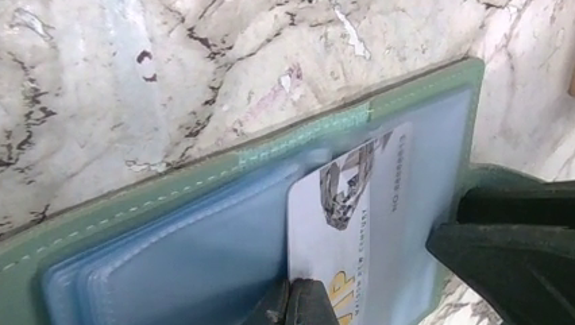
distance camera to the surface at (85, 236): 10.7 centimeters.
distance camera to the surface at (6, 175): 9.6 centimeters.
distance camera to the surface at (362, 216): 16.5 centimeters.
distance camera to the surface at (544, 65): 23.1 centimeters.
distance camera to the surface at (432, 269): 21.4 centimeters.
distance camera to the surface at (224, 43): 11.8 centimeters.
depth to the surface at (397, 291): 19.8 centimeters.
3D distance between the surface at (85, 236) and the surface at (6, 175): 1.8 centimeters.
